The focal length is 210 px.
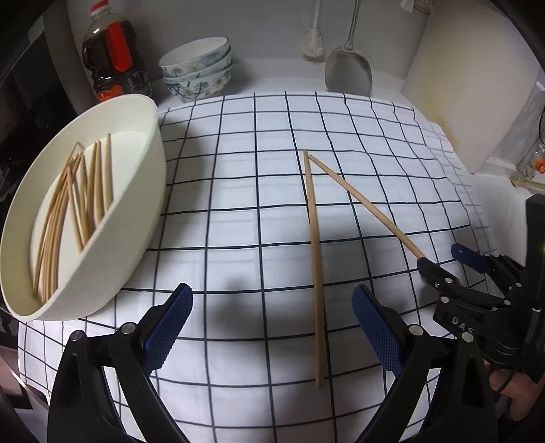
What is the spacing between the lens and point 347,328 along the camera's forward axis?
148mm

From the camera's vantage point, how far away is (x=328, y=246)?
0.592ft

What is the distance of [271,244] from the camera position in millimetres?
180

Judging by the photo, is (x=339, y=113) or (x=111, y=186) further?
(x=339, y=113)

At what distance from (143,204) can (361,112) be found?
31.6cm

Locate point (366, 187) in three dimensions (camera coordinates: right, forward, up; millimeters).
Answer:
(103, 212, 44)

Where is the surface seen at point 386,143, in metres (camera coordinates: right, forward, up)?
(0.164, 0.253, 0.122)

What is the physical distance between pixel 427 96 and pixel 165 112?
1.705 feet

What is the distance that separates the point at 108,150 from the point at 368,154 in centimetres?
34.9

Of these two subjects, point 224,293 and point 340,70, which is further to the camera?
point 340,70

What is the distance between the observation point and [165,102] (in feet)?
1.000

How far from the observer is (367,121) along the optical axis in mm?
265

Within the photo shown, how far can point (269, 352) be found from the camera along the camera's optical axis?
0.139 m

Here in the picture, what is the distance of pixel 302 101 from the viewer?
0.269 metres

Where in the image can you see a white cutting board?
[473,89]

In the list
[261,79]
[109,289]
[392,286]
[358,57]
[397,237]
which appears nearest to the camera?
[109,289]

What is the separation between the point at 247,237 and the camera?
18.3 cm

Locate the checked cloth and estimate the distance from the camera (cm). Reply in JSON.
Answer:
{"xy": [238, 191], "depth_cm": 20.6}

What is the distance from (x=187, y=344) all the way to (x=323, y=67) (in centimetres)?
48.8
